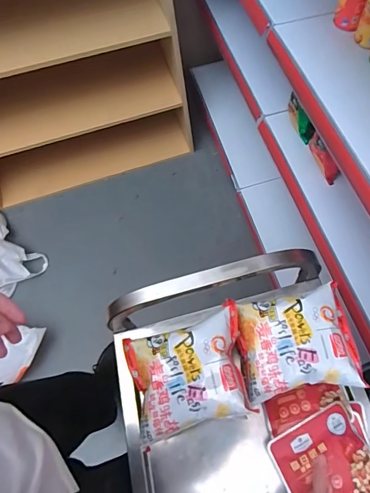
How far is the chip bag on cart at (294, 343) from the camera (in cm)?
56.2
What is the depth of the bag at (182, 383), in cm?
55.3
